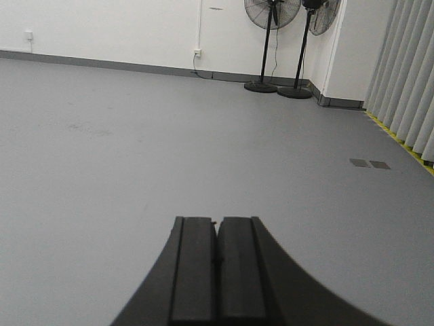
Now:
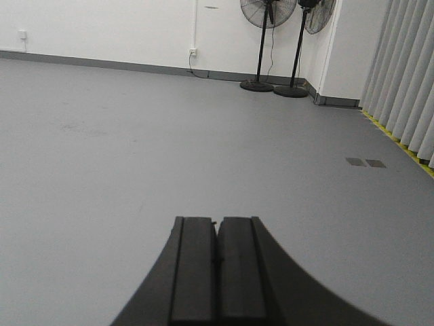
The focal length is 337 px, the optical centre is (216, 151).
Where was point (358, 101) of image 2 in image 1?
[362, 102]
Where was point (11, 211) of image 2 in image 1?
[18, 209]
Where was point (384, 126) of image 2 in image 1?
[388, 128]
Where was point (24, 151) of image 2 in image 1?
[30, 151]
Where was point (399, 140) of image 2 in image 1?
[403, 142]
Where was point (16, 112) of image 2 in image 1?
[23, 112]
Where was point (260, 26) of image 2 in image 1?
[264, 28]
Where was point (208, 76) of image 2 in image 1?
[212, 77]
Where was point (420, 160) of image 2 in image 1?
[425, 162]
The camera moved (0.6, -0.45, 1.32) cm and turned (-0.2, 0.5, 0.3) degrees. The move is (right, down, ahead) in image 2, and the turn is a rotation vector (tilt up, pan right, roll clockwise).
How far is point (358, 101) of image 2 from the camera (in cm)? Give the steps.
In image 1: (362, 102)
Lens distortion: small
Without the rotation = (362, 102) rotated by (0.2, -0.5, -0.3) degrees = (358, 100)
Parallax in y = 100 - 101 = -1 px, too small to triangulate
Depth ≈ 332.3 cm
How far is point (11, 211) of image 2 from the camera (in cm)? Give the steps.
In image 1: (18, 209)
Lens distortion: small
Without the rotation = (18, 209) rotated by (0.2, -0.5, -0.3) degrees = (14, 209)
Parallax in x = 14 - 11 = 3 px, too small to triangulate
Depth ≈ 153.1 cm
